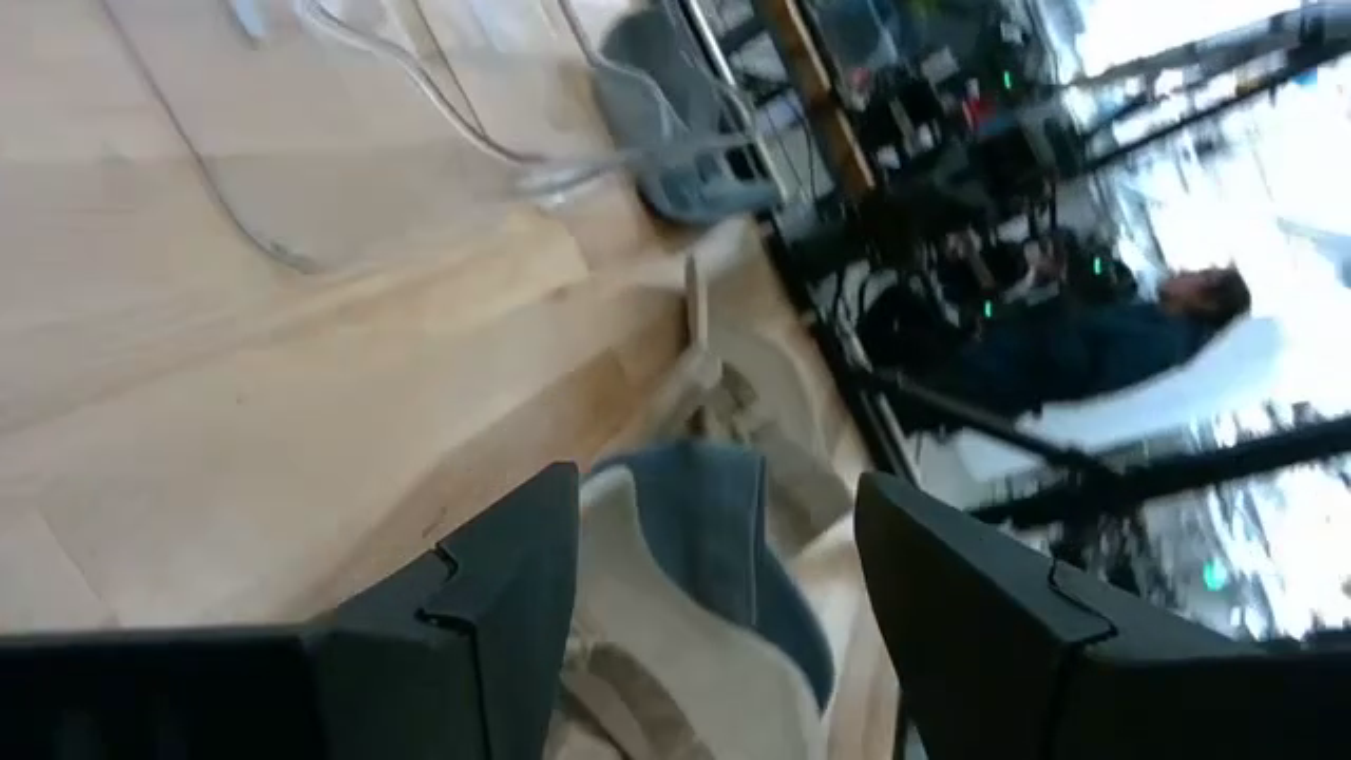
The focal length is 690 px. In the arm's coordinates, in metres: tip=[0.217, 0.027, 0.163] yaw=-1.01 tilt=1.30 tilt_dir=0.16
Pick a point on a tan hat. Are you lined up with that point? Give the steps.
Tan hat: pixel (672, 617)
Where the gripper would land if it went straight down: (211, 698)
Offset right in the image ≈ 0.165 m
Offset up in the image ≈ 0.075 m
Image right, in the arm's axes = (cos(yaw), sin(yaw)) = (cos(-1.01), sin(-1.01)) = (0.532, -0.847)
Image up, in the arm's axes = (-sin(yaw), cos(yaw)) = (0.847, 0.532)
Move = offset right × image right + offset up × image up = 0.165 × (0.532, -0.847) + 0.075 × (0.847, 0.532) = (0.151, -0.100) m
New position = tip + move = (0.217, 0.027) + (0.151, -0.100) = (0.368, -0.073) m
Length of the move = √(0.151² + (-0.100)²) = 0.181 m
Lined up (within 0.02 m)? 0.181 ≥ 0.02, so no
